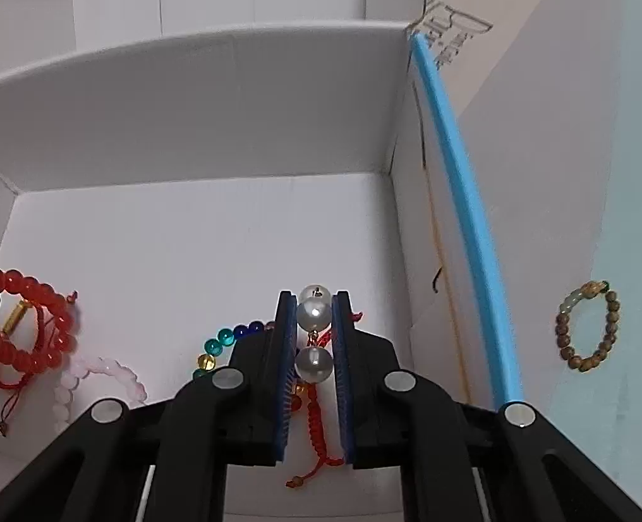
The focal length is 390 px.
- The box at (206, 95) is how far from the camera, in millimetres?
- 199mm.
- The point at (277, 188) is how far from the camera, in millimetres?
- 265mm.
- The point at (56, 273) is how far from the camera, in millimetres?
- 240mm.
- The point at (142, 127) is how far from the camera, in millimetres?
- 217mm.
- The point at (484, 224) is how far from the camera, in millimetres?
- 121mm.
